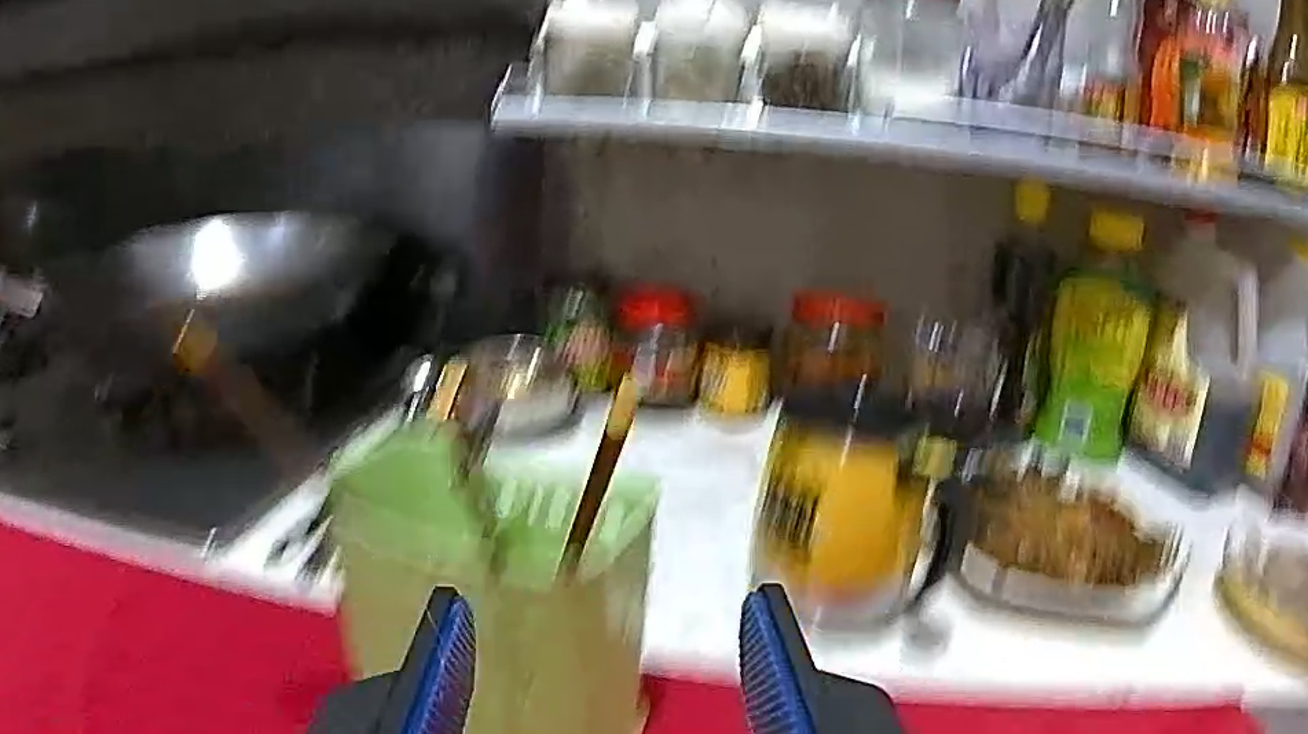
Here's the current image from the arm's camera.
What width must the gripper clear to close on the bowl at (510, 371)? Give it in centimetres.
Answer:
It's about 10.2 cm across.
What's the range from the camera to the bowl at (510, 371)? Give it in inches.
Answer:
Its depth is about 31.1 in.
